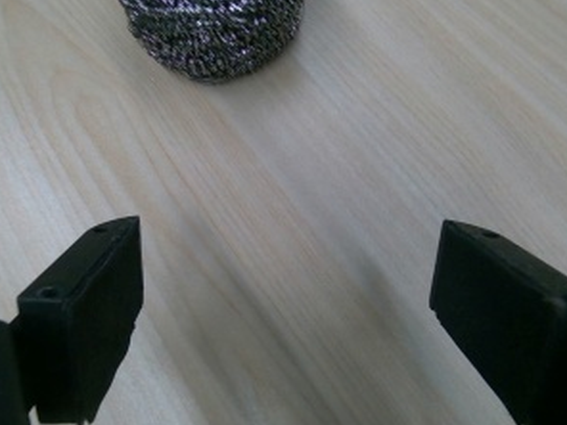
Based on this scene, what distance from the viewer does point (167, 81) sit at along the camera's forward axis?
13.8 cm

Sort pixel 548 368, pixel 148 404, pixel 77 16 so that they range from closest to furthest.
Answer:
pixel 548 368, pixel 148 404, pixel 77 16

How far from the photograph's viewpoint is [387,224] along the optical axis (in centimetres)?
13.0

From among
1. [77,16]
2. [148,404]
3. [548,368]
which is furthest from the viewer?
[77,16]

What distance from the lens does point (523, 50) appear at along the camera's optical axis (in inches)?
5.71

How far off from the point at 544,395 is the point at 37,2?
184 millimetres

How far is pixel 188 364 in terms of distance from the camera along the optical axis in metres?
0.119

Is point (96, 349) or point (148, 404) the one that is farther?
point (148, 404)

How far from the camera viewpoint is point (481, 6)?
14.8 cm

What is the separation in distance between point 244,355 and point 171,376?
0.022 m

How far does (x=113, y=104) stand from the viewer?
135mm

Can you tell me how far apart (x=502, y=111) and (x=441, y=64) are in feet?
0.082

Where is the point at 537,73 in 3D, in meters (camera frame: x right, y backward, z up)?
(0.082, -0.143, 0.045)

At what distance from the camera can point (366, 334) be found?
0.123 m

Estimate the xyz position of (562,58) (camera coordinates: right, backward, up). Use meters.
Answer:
(0.091, -0.145, 0.051)

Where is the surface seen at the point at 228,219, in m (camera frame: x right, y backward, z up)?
(-0.017, -0.129, -0.002)

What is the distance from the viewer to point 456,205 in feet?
0.434

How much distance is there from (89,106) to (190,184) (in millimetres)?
45

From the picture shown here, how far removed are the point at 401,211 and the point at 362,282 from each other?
0.082 ft

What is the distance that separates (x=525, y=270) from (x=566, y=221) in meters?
0.072

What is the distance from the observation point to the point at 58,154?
0.131m

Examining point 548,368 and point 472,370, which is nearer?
point 548,368

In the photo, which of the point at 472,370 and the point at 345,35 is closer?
the point at 472,370
